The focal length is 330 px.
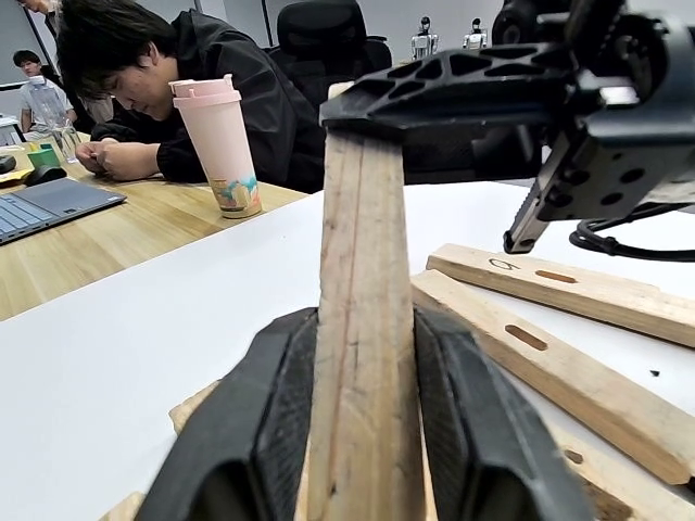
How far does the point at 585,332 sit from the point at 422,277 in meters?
0.135

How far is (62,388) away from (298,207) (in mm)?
360

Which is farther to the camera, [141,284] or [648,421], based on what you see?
[141,284]

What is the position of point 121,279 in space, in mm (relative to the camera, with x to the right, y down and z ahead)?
(-265, -6, 371)

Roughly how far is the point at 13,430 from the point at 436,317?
30.6cm

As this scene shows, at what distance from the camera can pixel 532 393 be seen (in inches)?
8.67

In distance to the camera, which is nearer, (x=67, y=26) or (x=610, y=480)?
(x=610, y=480)

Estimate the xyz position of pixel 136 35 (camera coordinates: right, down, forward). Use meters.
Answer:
(-0.448, -0.507, 0.663)

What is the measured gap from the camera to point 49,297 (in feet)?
1.190

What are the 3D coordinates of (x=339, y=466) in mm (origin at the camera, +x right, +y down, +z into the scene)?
(-4, 41, 75)

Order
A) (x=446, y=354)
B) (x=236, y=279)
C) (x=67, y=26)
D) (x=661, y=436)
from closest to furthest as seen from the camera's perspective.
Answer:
(x=446, y=354) < (x=661, y=436) < (x=236, y=279) < (x=67, y=26)

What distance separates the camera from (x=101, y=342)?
29.0 centimetres

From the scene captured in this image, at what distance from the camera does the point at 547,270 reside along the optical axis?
300 mm

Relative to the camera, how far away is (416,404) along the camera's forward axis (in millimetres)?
81

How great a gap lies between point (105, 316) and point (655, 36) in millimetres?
415

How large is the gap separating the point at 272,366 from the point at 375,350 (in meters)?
0.030

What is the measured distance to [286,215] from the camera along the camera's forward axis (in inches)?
19.54

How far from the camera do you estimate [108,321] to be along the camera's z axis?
31.2cm

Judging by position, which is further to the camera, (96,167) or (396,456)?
(96,167)

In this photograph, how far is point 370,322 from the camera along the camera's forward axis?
0.090 meters

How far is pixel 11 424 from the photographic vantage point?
22.6 cm

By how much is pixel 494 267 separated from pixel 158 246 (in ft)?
1.387

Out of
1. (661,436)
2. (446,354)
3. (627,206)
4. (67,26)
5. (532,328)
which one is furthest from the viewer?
(67,26)
